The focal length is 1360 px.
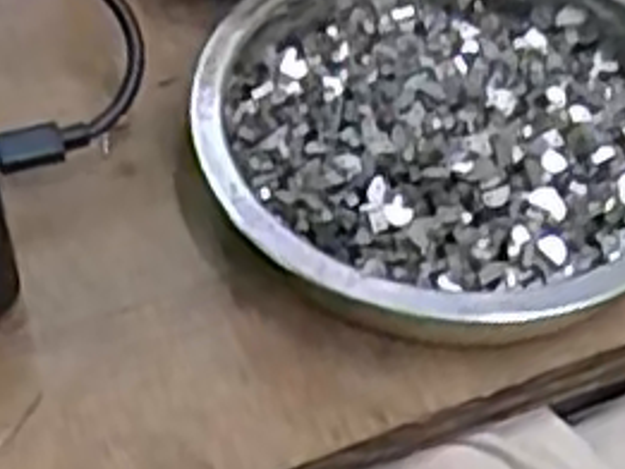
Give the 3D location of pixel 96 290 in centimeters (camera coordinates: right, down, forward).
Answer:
(-4.9, 1.3, 31.7)

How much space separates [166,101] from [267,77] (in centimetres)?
3.1

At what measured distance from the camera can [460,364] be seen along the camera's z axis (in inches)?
11.83

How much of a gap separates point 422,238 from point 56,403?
0.087m

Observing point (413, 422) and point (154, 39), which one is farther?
point (154, 39)

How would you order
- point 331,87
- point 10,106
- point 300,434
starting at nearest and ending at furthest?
1. point 300,434
2. point 331,87
3. point 10,106

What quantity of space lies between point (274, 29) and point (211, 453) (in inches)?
4.54

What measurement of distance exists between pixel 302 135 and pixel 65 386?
0.252ft

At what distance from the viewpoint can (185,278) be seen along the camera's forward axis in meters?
0.316

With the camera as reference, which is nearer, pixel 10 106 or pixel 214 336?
pixel 214 336

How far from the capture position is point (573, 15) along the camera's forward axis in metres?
0.360

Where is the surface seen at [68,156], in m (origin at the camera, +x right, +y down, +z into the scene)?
(-0.058, -0.019, 0.335)

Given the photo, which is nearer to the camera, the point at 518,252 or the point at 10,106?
the point at 518,252

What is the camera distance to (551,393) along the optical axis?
12.00 inches

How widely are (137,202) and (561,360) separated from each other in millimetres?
110

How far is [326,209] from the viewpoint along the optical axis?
0.985ft

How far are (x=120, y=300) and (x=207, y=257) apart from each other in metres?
0.022

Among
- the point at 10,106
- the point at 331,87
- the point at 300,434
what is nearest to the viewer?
the point at 300,434

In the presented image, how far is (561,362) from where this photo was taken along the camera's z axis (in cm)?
30.3

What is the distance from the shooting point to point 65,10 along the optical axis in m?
0.370

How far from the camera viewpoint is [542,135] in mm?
305

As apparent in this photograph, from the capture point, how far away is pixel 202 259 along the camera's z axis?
0.320 meters

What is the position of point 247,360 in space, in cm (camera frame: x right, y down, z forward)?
(-1.4, 2.8, 30.4)
